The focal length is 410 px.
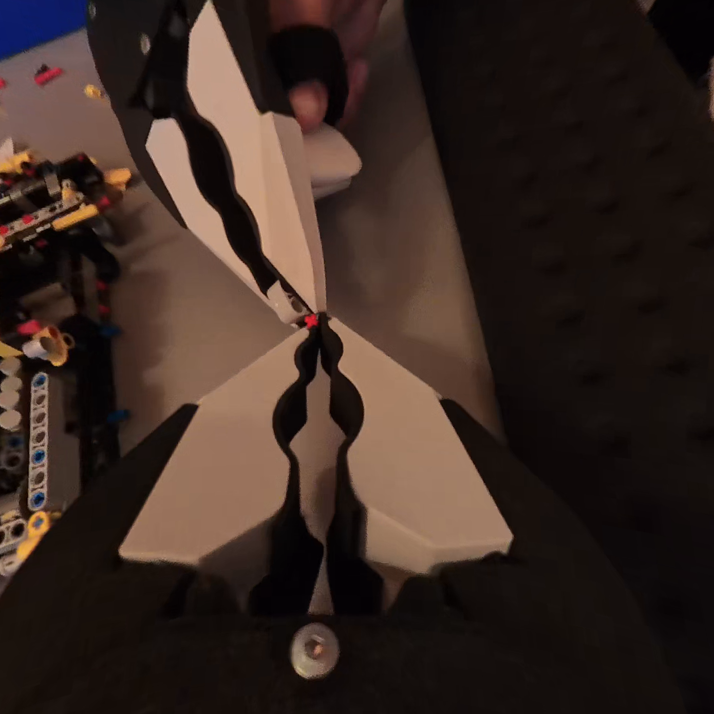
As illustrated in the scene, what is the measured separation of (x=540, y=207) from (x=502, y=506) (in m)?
0.14

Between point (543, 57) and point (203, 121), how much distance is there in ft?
0.52

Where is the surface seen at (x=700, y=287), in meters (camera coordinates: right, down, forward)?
(0.111, -0.022, 0.145)

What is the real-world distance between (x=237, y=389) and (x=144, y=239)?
0.613 ft

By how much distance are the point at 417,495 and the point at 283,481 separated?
0.02 m

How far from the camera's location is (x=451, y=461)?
0.08m

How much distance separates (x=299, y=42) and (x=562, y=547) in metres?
0.16

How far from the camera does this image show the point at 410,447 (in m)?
0.09

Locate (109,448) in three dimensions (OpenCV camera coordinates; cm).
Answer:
(-11.3, 4.2, 17.7)

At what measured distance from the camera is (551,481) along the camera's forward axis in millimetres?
134

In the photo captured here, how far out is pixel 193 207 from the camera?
0.524ft

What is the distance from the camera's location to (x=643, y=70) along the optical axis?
18.5 cm

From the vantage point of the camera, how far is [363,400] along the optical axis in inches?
3.81

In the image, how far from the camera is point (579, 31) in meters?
0.20

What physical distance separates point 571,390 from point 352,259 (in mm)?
111

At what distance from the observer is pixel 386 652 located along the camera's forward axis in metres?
0.05

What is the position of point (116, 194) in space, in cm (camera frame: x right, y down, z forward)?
(-14.3, -9.6, 23.4)

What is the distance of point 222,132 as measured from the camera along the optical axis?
5.42 inches
